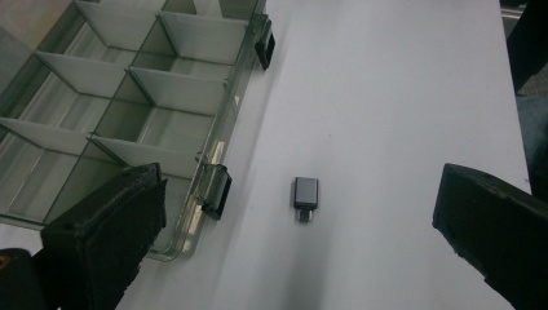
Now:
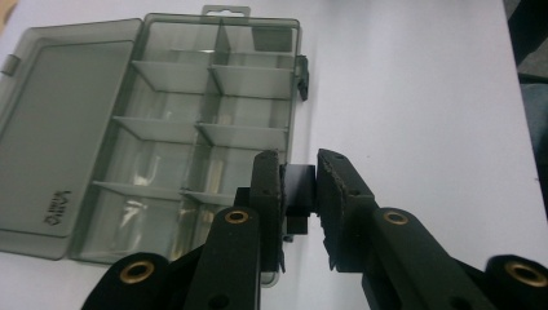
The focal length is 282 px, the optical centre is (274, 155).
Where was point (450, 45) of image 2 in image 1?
[436, 33]
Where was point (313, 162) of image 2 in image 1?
[263, 138]
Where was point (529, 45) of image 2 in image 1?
[530, 69]
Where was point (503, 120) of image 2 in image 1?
[489, 114]
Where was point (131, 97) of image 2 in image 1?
[69, 40]
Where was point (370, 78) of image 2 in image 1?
[343, 56]
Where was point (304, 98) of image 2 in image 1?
[265, 66]
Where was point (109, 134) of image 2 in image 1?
[27, 70]
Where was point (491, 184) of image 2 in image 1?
hidden
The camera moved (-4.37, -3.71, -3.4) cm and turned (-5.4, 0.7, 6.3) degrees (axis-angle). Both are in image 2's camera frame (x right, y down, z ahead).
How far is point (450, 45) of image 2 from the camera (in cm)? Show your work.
Same point in image 1: (436, 33)
Lens distortion: small
Corrected for the turn = (436, 33) rotated by (5.4, -0.7, -6.3) degrees = (423, -17)
Parallax in y = -17 - 45 = -62 px
Pixels from centre = -17 - 155 = -172 px
Depth = (focal length × move down - pixels from centre × move ahead) / parallax = (282 × (-3.71) - (-172) × (-3.4)) / (-62) = (-1046.22 - 584.8) / (-62) = -1631.02 / (-62) = 26.3 cm
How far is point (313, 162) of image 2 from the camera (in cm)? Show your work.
Same point in image 1: (263, 138)
Lens distortion: small
Corrected for the turn = (263, 138) rotated by (5.4, -0.7, -6.3) degrees = (256, 113)
Parallax in x = 256 - 313 = -57 px
Pixels from centre = 256 - 274 = -18 px
Depth = (focal length × move right - pixels from centre × move ahead) / parallax = (282 × (-4.37) - (-18) × (-3.4)) / (-57) = (-1232.34 - 61.2) / (-57) = -1293.54 / (-57) = 22.7 cm
